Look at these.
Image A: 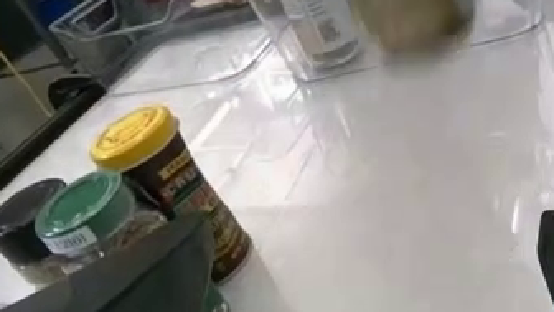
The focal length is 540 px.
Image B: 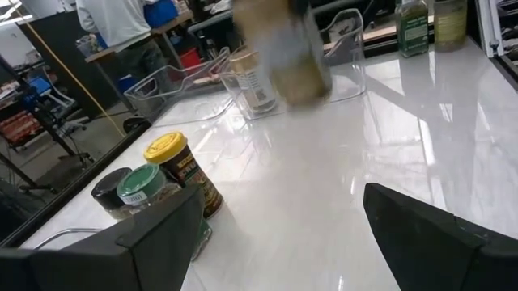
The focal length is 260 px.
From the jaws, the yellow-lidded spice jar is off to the left as seen in the photo.
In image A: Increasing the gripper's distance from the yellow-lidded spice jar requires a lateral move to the right.
